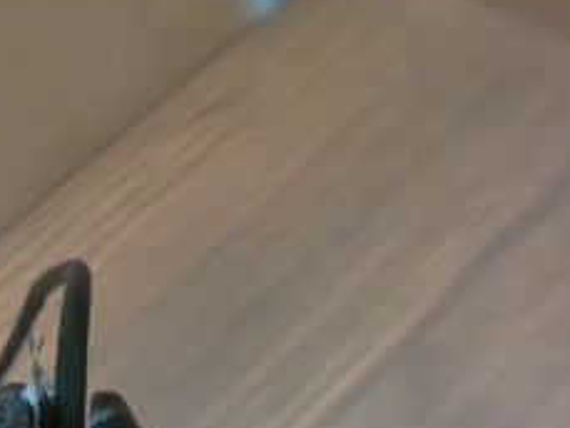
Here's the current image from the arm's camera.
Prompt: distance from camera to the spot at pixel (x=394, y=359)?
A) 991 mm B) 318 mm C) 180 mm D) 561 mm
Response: B)

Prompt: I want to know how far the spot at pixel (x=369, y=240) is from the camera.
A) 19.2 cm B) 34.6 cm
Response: B)

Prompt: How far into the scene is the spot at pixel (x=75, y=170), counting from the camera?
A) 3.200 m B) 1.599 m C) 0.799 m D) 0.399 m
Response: D)

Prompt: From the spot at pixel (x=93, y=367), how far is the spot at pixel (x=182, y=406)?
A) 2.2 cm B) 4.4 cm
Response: B)

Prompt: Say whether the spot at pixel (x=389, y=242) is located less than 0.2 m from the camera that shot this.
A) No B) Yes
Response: A)

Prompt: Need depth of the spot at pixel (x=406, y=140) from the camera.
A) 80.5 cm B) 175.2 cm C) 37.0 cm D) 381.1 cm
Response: C)

